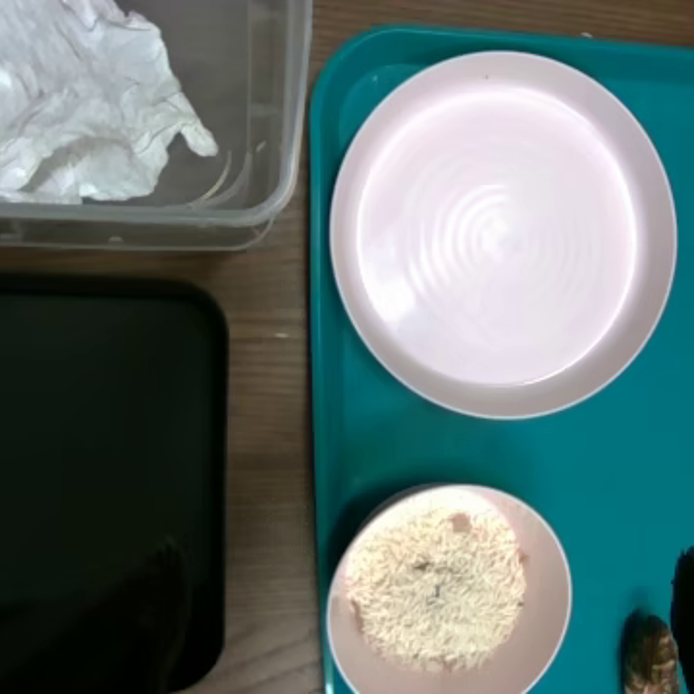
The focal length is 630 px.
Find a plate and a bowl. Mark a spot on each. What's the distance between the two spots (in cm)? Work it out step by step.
Plate: at (502, 218), depth: about 33.3 cm
Bowl: at (536, 644), depth: about 32.1 cm
Gap across the image: about 22.2 cm
Depth gap = 33.3 - 32.1 = 1.2 cm
Total distance = sqrt(gap across the image^2 + depth gap^2) = sqrt(22.2^2 + 1.2^2) = 22.2 cm
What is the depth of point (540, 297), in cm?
34.1
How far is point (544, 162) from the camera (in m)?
0.34
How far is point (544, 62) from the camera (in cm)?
31.6
